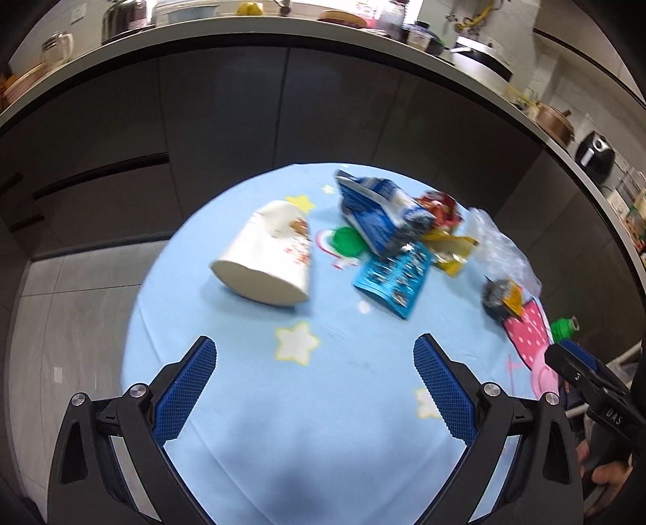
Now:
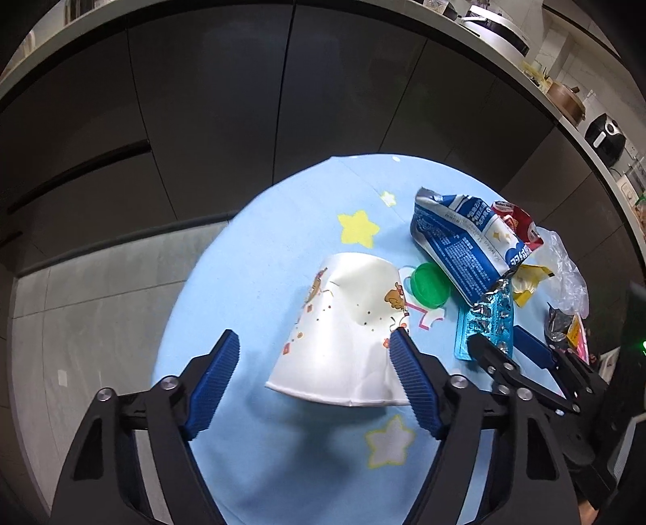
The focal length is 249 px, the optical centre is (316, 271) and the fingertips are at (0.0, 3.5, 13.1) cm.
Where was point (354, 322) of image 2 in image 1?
[267, 234]
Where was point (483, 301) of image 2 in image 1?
[394, 256]
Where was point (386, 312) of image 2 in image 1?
[290, 234]
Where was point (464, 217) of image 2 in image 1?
[377, 193]
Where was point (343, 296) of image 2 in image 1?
[263, 220]
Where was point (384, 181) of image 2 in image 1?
[328, 178]
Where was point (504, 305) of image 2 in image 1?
[414, 260]
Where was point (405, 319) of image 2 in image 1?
[304, 241]
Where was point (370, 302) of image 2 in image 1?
[279, 225]
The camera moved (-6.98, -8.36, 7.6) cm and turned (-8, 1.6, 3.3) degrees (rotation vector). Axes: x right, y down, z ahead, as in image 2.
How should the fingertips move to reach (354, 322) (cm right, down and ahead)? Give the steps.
Match in image 1: (267, 234)
Lens distortion: small
With the camera's turn undone = (267, 234) rotated by (8, -1.6, -3.3) degrees = (255, 200)
Disparity in y = 200 - 322 = -122 px
Pixels from centre = 200 - 271 = -71 px
Depth = (focal length · move down - pixels from centre · move ahead) / disparity = (249 · (-8.36) - (-71) · 7.6) / (-122) = (-2081.64 - (-539.6)) / (-122) = -1542.04 / (-122) = 12.6 cm
Right of the camera = (x - centre x) · depth / focal length = (354 - 316) · 12.6 / 249 = 1.9 cm
Down from the camera = (y - centre y) · depth / focal length = (322 - 271) · 12.6 / 249 = 2.6 cm
Offset = (right, down, depth) - fingertips = (1.9, 2.6, 12.6) - (0.0, 3.5, 13.1) = (1.9, -0.9, -0.5) cm
Would closing now pinch that exact spot? yes
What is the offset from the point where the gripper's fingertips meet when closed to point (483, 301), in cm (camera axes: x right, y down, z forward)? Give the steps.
Match in image 1: (394, 256)
Lens distortion: too large to triangulate
Depth by eye ≈ 17.3 cm
Right of the camera ≈ 13.9 cm
Down from the camera ≈ 2.4 cm
Offset = (right, down, depth) - fingertips = (13.9, 2.4, 17.3) - (0.0, 3.5, 13.1) = (13.9, -1.1, 4.2) cm
Would closing now pinch that exact spot? no
